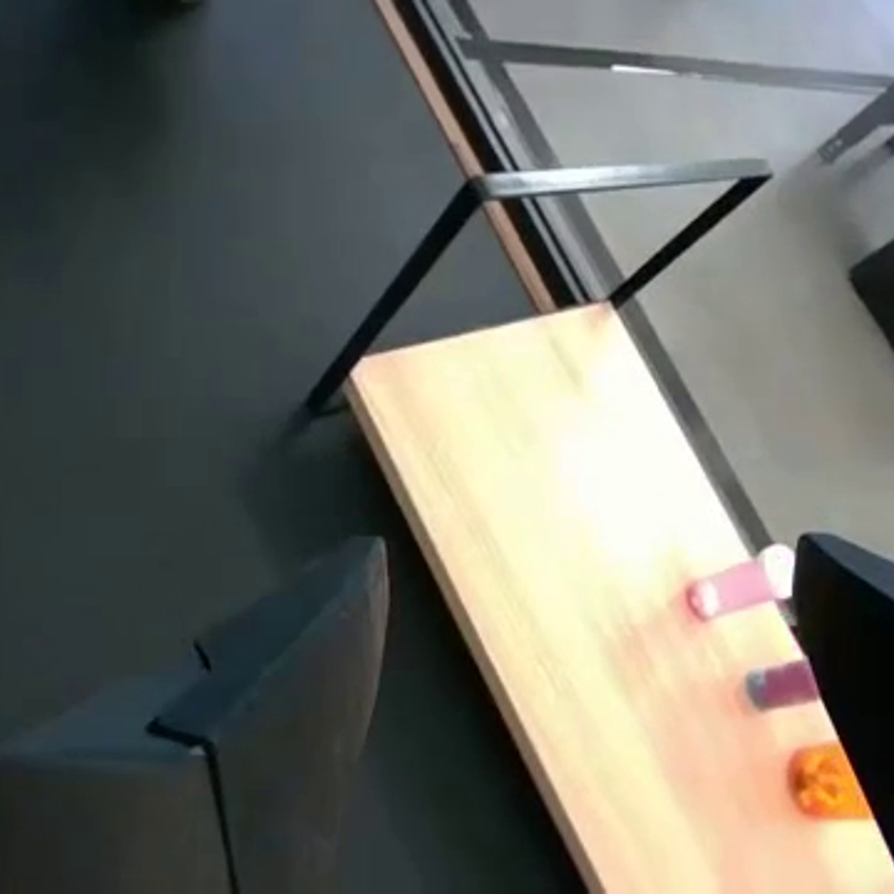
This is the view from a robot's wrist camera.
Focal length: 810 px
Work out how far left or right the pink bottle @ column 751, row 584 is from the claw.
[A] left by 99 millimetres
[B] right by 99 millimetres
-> [B] right by 99 millimetres
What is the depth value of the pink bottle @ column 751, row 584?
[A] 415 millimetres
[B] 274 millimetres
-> [A] 415 millimetres
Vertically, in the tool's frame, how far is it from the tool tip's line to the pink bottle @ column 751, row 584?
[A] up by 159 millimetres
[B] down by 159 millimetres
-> [B] down by 159 millimetres
